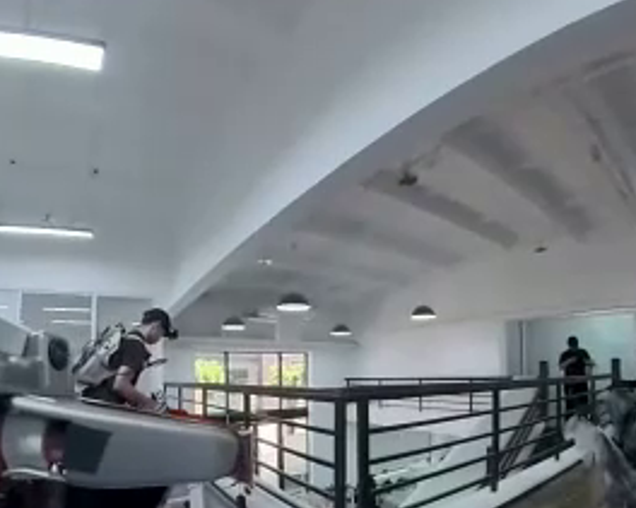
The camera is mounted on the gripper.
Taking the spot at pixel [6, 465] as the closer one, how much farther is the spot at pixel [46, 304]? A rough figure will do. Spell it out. four hundred fifty-seven centimetres
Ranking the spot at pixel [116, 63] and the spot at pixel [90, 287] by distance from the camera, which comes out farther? the spot at pixel [90, 287]
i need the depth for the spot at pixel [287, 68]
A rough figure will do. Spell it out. two hundred eighty-three centimetres
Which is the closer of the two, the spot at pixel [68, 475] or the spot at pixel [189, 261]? the spot at pixel [68, 475]
